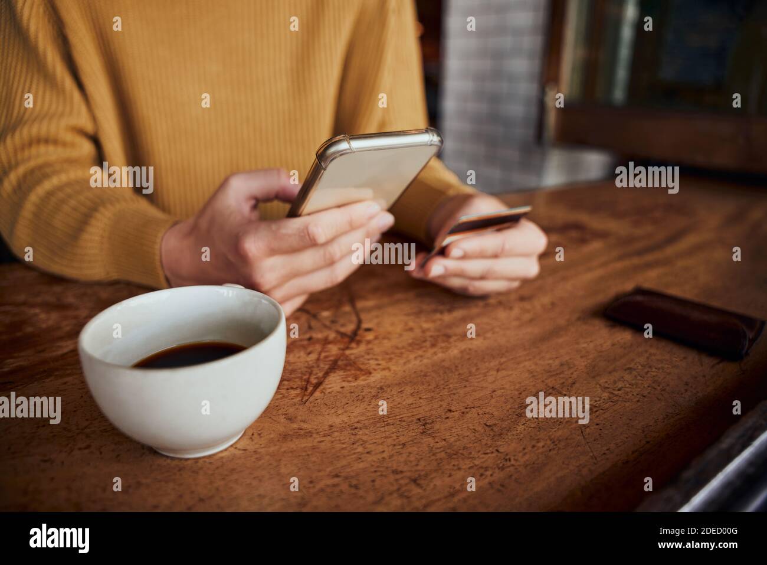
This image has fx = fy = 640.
Input: Guess how far the smartphone is from the lens.
Output: Around 40.7 cm.
Input: How much farther into the scene does the dark leather wallet at x=687, y=322 lie than the white ceramic cup at x=186, y=389?
Output: Around 15.7 cm.
Input: The surface at x=585, y=453 and the surface at x=183, y=262: which is further from the camera?
Output: The surface at x=183, y=262.
Input: In the actual world, the smartphone at x=364, y=169 is how far from the white ceramic cup at x=186, y=389?
Output: Around 18.7 cm.
Input: How far does the surface at x=36, y=240 lie from the point of view of this shot?
Output: Around 52.1 cm.
Input: In the actual world, the dark leather wallet at x=687, y=322 is how far from the surface at x=183, y=262?
Output: Around 36.2 cm.
Input: Determine the distance from the surface at x=585, y=453 to the surface at x=134, y=218.
Output: Around 36.7 cm.
Input: Camera distance of the surface at x=134, y=218?
Output: Around 49.3 cm.
